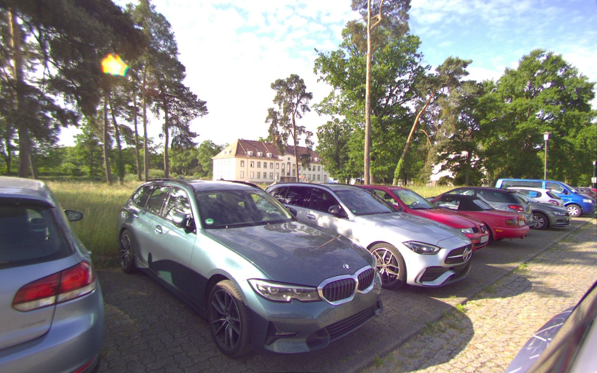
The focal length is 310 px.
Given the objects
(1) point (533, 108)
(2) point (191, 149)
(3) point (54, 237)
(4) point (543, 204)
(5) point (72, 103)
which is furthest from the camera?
(1) point (533, 108)

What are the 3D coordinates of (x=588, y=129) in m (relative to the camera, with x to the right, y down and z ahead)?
(50.42, -8.88, 52.93)

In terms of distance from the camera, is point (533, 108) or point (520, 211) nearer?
point (520, 211)

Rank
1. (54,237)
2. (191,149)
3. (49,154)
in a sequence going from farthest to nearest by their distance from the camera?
(49,154)
(191,149)
(54,237)

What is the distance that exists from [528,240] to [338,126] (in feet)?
239

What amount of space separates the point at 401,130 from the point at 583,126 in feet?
105

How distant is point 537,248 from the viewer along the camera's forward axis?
756 centimetres

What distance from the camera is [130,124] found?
147 feet

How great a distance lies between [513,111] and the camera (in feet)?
210

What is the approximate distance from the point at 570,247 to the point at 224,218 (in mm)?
8934

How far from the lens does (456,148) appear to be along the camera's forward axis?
5475 cm

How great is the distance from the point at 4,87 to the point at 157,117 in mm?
35051

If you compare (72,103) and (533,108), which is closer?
(72,103)

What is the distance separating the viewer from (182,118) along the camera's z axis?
48.6 m

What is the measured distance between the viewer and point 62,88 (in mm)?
6370

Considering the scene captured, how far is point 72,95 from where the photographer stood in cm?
664

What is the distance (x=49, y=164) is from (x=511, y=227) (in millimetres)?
98691

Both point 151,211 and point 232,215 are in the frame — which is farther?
point 232,215

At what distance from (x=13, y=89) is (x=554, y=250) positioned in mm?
15194

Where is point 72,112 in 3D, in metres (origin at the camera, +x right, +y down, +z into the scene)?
(-5.43, -1.67, 7.54)

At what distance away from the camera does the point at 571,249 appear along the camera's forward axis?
753 centimetres

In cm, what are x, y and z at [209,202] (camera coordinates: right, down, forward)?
(-156, 35, 568)

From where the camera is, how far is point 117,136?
4505cm
